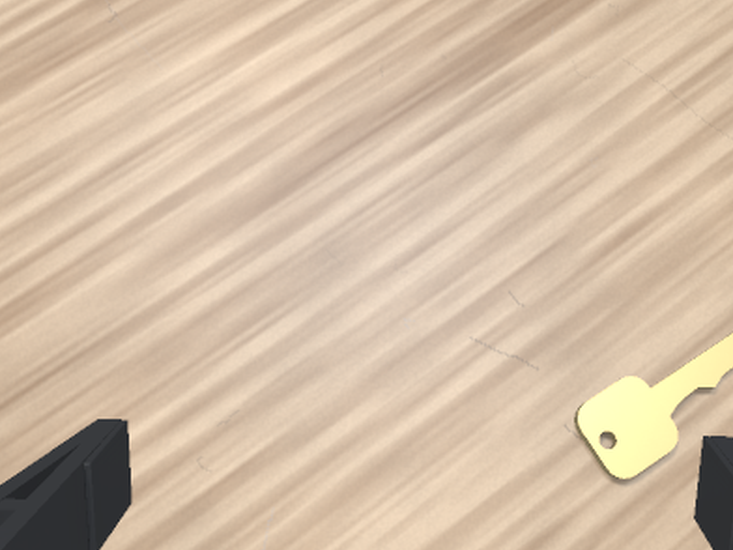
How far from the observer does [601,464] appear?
0.609 feet

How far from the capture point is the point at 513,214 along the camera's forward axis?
0.666 ft

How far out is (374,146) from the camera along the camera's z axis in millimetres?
208

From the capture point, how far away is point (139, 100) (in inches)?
8.28

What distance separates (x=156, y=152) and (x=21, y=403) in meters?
0.065

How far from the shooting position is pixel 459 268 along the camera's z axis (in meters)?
0.199

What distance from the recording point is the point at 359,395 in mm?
190

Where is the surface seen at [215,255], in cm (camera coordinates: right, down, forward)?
(-3.5, -0.5, 19.9)

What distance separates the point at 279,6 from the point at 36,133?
0.067 meters

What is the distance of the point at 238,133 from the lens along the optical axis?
0.683 feet

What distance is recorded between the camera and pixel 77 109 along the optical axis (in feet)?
0.687

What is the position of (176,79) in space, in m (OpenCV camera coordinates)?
(-0.047, -0.048, 0.212)

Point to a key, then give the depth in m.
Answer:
(653, 406), 0.187 m
